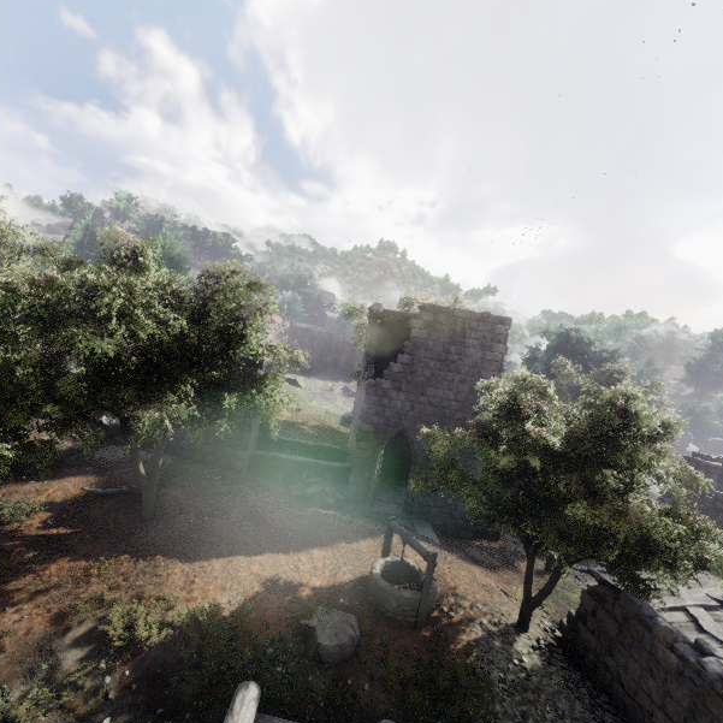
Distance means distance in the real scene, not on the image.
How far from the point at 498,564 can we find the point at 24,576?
15.6 meters

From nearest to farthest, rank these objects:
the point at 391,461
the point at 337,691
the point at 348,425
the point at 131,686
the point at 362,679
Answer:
1. the point at 131,686
2. the point at 337,691
3. the point at 362,679
4. the point at 391,461
5. the point at 348,425

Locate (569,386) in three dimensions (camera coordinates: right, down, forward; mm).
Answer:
(15678, 1981, 29255)

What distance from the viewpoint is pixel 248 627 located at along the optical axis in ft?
29.5

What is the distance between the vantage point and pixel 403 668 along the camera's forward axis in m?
9.16

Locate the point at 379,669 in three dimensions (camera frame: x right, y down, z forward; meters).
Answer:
(0.41, 7.12, 8.85)

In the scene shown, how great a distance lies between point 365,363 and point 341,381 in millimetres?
29845

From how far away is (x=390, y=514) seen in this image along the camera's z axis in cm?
1754

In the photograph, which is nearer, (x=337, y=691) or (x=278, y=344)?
(x=337, y=691)

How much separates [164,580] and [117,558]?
66.4 inches

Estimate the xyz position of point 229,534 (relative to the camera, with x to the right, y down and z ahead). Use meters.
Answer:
(-4.19, 5.51, 12.10)

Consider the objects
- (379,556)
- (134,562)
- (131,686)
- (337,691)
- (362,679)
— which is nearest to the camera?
(131,686)

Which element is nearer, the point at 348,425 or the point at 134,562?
the point at 134,562

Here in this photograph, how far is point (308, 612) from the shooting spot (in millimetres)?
9946

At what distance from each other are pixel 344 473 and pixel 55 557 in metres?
11.2

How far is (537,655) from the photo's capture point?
34.6 feet

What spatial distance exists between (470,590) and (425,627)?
2.22 m

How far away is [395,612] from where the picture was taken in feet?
34.6

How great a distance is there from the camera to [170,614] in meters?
8.89

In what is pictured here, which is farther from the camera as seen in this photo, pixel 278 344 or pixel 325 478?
pixel 325 478

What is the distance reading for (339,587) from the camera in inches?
449

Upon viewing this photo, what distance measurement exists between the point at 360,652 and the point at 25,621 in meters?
7.46

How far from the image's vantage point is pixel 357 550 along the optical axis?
13.3 m
